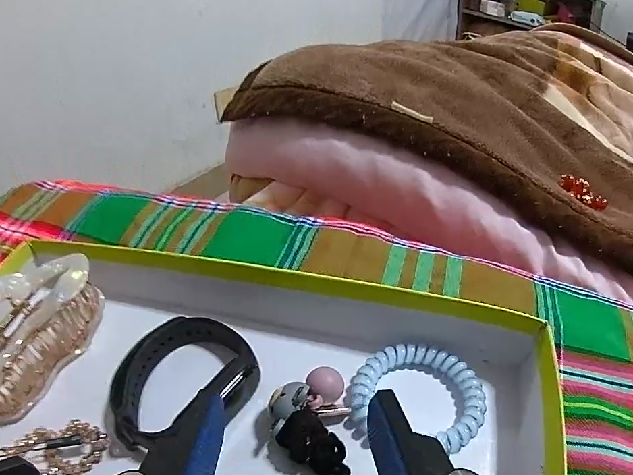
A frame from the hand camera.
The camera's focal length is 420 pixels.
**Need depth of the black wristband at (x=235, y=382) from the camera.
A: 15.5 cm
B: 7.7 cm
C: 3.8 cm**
A

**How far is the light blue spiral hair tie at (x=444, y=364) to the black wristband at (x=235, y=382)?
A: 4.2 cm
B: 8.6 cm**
B

